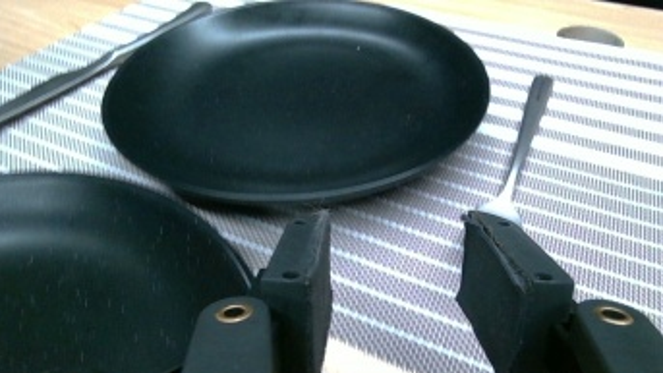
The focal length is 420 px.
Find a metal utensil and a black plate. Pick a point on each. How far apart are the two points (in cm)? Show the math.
Metal utensil: at (66, 82), depth ≈ 27.5 cm
Black plate: at (296, 101), depth ≈ 25.3 cm
Gap across the image ≈ 15.7 cm
Depth gap = 27.5 − 25.3 = 2.2 cm
Distance = √(gap across the image² + depth gap²) = √(15.7² + 2.2²) = 15.9 cm
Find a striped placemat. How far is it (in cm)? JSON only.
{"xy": [611, 198], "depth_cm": 21.1}
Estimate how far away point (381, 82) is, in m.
0.266
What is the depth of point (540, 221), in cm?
20.1
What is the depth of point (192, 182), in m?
0.185
